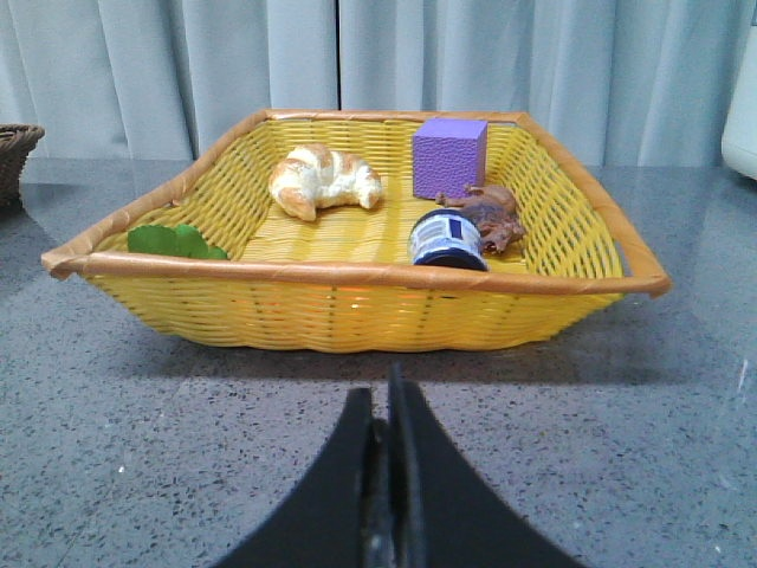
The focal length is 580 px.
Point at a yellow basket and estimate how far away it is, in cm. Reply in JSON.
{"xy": [332, 284], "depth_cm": 26.4}
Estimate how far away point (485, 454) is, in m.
0.246
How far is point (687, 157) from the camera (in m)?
0.723
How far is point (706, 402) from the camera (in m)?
0.279
